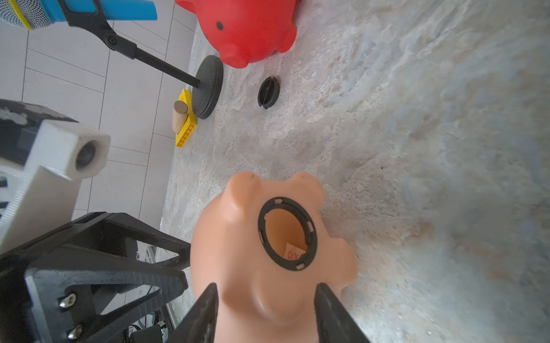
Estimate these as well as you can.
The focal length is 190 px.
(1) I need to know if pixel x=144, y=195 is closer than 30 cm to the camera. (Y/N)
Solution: N.
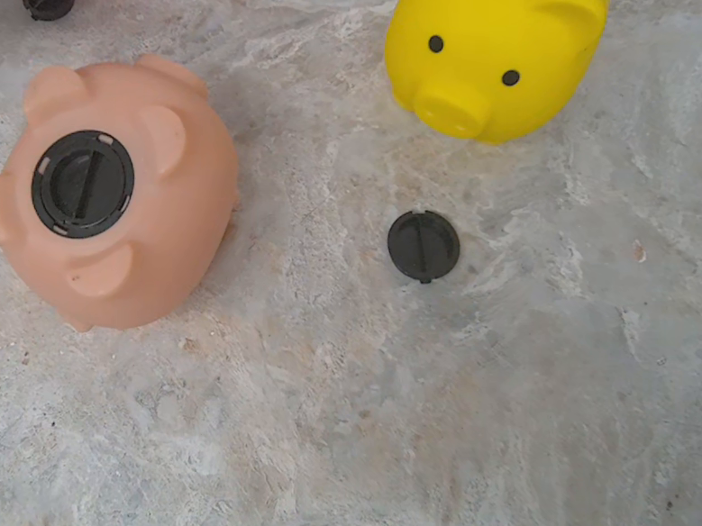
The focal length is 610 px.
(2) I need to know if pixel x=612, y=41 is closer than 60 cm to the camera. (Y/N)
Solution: Y.
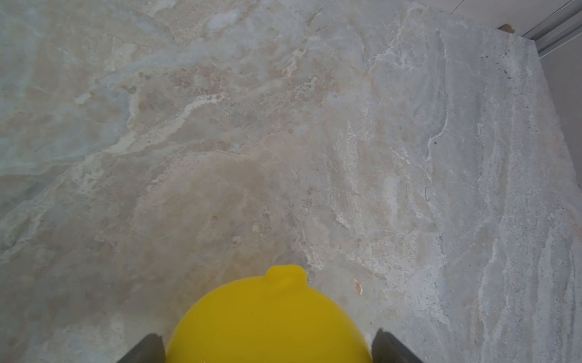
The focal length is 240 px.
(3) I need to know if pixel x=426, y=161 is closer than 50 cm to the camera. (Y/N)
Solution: Y.
